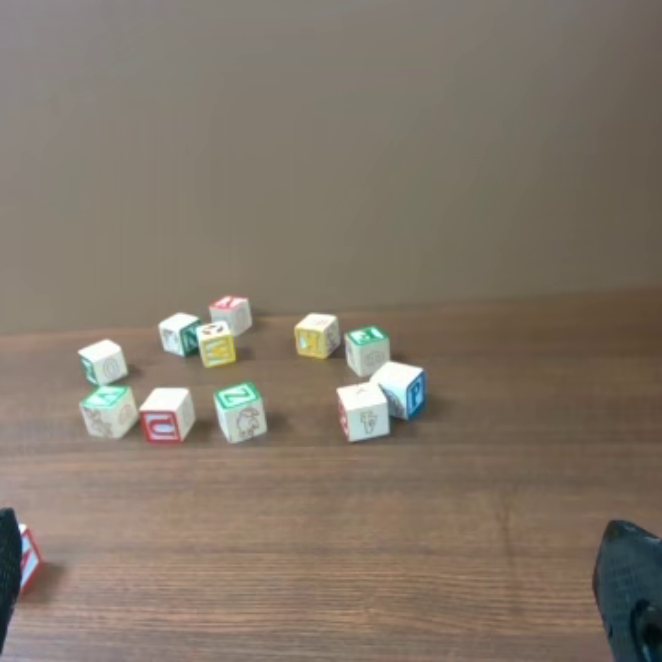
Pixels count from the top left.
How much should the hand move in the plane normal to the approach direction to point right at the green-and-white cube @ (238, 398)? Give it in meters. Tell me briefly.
It's 0.054 m to the left and 0.159 m down.
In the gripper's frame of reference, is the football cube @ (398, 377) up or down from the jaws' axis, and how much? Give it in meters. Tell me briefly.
Shift 0.145 m down.
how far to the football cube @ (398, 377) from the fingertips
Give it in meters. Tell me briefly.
It measures 0.353 m.
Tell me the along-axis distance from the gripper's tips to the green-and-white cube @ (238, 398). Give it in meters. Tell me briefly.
That'd be 0.309 m.
